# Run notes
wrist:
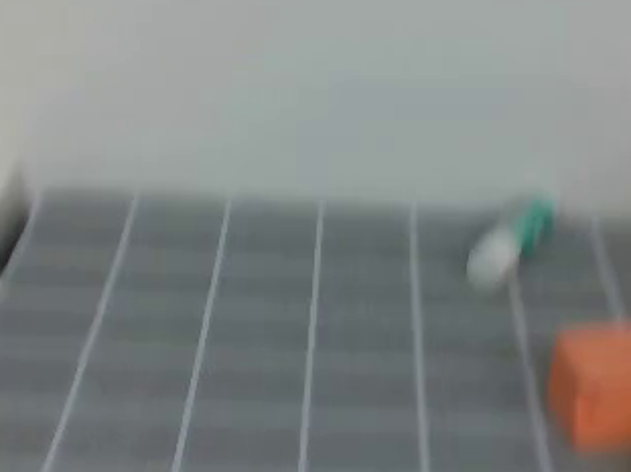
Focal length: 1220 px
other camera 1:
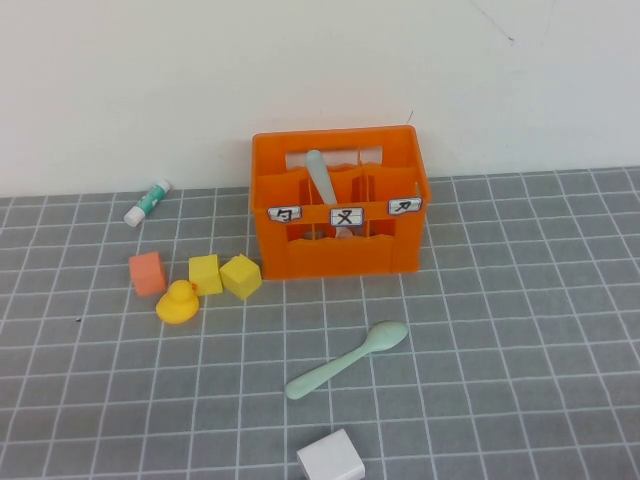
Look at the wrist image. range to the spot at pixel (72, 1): 628 mm
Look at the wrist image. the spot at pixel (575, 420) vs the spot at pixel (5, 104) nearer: The spot at pixel (575, 420)
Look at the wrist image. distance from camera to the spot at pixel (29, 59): 647 mm
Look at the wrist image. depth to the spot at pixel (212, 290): 602 mm
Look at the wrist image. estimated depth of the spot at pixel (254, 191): 676 mm
